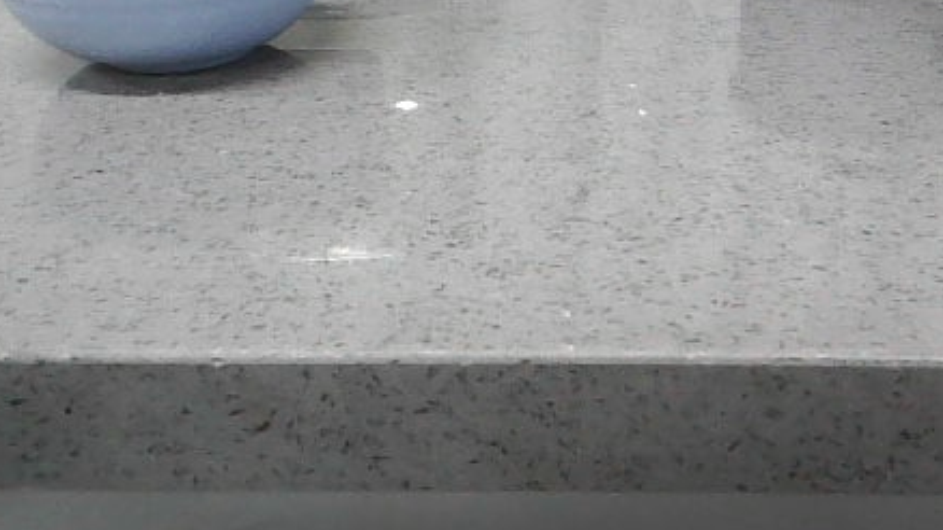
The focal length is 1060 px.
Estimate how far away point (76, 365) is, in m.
0.244
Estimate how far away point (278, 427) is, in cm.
25.0
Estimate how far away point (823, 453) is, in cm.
25.3
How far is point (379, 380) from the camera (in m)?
0.245
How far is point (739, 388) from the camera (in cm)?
24.6
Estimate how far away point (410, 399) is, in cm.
24.7
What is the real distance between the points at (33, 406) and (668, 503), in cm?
15.8
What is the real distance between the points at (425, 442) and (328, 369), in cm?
2.9
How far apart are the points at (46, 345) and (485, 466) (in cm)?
10.5
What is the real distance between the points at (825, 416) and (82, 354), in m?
0.173
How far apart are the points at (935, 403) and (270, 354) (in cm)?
15.5
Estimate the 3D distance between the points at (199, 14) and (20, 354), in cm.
17.5
